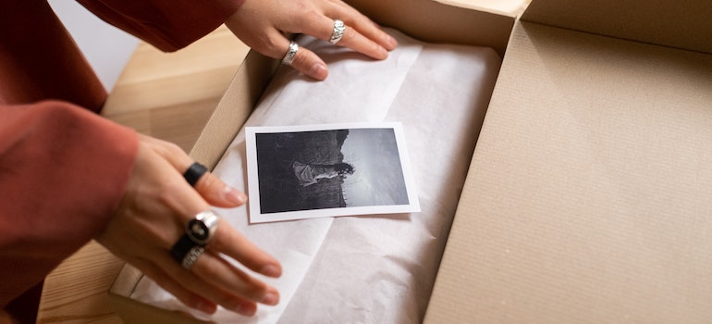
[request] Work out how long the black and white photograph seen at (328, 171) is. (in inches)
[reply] About 5.6 in
